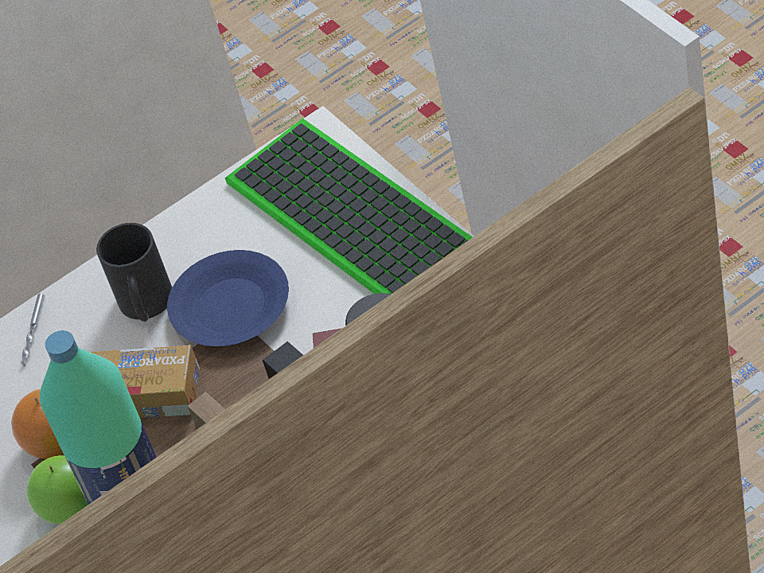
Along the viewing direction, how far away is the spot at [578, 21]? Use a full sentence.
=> The spot at [578, 21] sits 2.54 m from the camera.
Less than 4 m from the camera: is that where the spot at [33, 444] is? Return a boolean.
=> True
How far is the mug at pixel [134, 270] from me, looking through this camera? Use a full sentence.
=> The distance between the camera and the mug at pixel [134, 270] comes out to 2.63 m.
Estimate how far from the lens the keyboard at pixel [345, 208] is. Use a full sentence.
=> Looking through the camera, the keyboard at pixel [345, 208] is about 2.73 m away.
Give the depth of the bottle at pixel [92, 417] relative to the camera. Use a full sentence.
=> As far as I can tell, the bottle at pixel [92, 417] is 2.31 m from the camera.
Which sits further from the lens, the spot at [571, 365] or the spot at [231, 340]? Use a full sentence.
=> Between the spot at [571, 365] and the spot at [231, 340], the one that lies farther from the camera is the spot at [231, 340].
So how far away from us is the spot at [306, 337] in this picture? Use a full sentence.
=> The depth of the spot at [306, 337] is 2.64 m.
